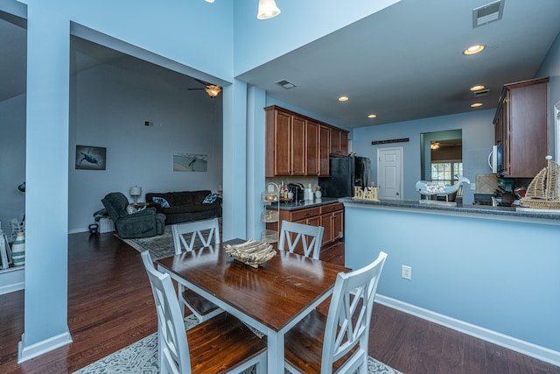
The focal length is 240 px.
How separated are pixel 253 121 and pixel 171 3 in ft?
5.25

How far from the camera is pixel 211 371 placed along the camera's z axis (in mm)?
1073

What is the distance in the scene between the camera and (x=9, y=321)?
2195mm

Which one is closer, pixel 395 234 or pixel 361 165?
pixel 395 234

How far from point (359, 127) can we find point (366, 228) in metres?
4.29

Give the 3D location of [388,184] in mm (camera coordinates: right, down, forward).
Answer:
(2605, -63, 5879)

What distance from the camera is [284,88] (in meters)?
3.70

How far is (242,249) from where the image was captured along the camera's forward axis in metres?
1.65

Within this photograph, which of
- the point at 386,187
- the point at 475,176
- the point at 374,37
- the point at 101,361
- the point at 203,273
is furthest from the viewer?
the point at 386,187

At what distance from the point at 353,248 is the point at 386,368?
1.25 m

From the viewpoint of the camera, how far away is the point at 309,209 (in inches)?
154

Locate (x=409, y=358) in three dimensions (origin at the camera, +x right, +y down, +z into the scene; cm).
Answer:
(93, 124, 176)

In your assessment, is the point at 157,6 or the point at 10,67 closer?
the point at 157,6

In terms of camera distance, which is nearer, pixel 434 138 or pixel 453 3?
pixel 453 3

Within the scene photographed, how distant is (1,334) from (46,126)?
1.78 meters

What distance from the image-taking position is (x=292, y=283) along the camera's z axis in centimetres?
134

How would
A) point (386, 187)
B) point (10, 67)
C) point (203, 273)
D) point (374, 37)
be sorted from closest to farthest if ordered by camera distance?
point (203, 273)
point (374, 37)
point (10, 67)
point (386, 187)

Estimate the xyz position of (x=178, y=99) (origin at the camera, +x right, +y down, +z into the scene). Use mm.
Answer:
(-3157, -2733, 7617)

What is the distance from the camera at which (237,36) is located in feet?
10.4

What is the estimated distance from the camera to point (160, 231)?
543 cm

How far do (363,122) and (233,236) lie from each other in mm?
4178

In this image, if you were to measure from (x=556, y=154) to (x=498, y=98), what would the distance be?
2.51 meters

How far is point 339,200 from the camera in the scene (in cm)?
287
